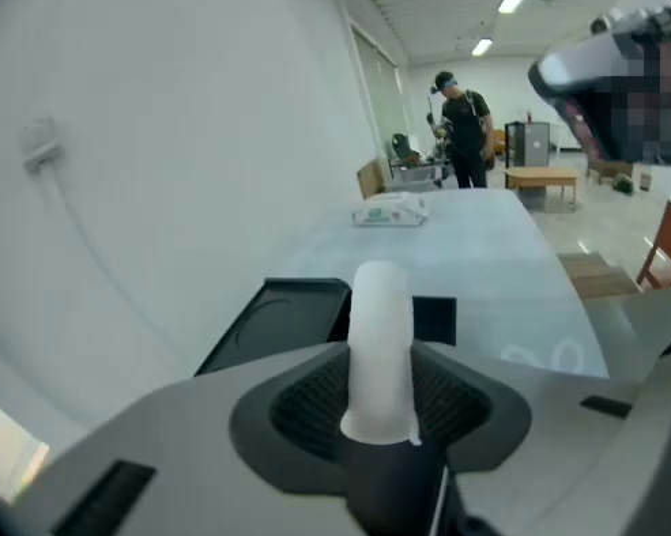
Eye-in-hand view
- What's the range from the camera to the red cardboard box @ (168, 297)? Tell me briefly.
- I don't see a red cardboard box.
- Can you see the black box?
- yes
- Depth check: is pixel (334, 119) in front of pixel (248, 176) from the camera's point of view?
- no
